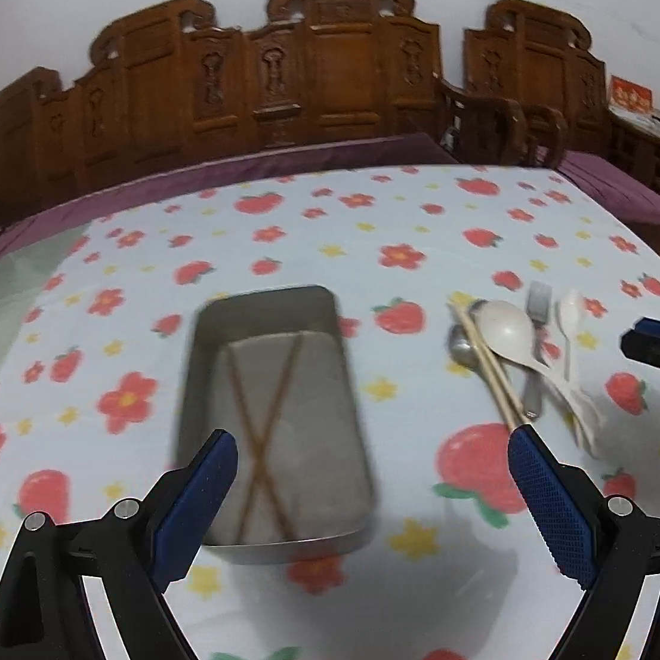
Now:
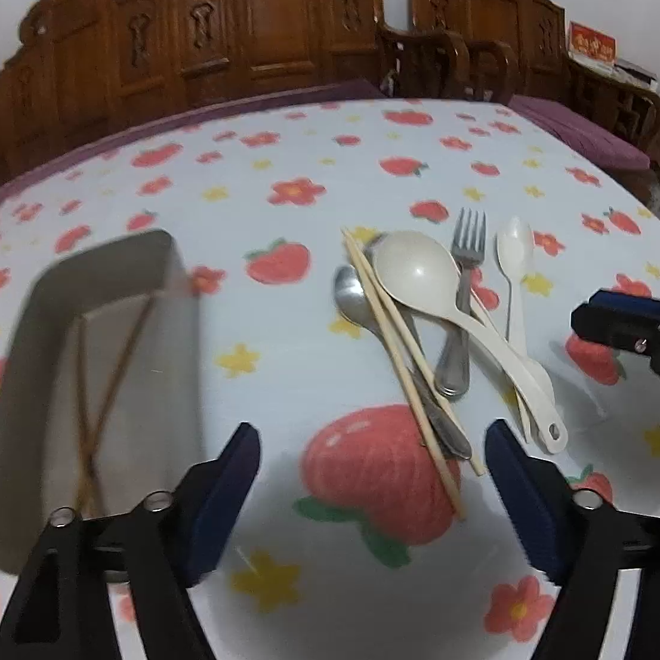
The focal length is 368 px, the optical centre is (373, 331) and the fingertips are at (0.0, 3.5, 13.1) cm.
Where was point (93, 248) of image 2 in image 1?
[254, 292]
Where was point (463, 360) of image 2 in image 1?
[538, 395]
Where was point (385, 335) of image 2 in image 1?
[487, 375]
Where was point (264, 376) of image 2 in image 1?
[402, 401]
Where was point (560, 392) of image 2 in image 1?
[602, 418]
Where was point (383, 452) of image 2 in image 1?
[490, 453]
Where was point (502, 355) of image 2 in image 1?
[565, 391]
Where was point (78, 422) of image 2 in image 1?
[245, 429]
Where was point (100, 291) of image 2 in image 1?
[250, 327]
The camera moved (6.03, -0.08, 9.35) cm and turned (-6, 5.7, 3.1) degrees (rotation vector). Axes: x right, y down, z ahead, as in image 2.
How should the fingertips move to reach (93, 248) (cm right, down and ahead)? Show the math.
In image 1: (254, 292)
Lens distortion: too large to triangulate
Depth ≈ 19.6 cm
Right of the camera ≈ -19.5 cm
Down from the camera ≈ -5.7 cm
From the fingertips = (right, down, depth) − fingertips = (-19.5, -5.7, 19.6) − (0.0, 3.5, 13.1) = (-19.5, -9.2, 6.5) cm
If I closed now, would that point be between the fingertips? no
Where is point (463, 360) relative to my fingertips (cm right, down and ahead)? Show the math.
In image 1: (538, 395)
Lens distortion: too large to triangulate
Depth ≈ 21.0 cm
Right of the camera = (x − centre x) × depth / focal length = (463 − 373) × 21.0 / 368 = 5.1 cm
Down from the camera = (y − centre y) × depth / focal length = (360 − 331) × 21.0 / 368 = 1.7 cm
From the fingertips = (right, down, depth) − fingertips = (5.1, 1.7, 21.0) − (0.0, 3.5, 13.1) = (5.1, -1.8, 7.9) cm
If I closed now, would that point be between the fingertips? no
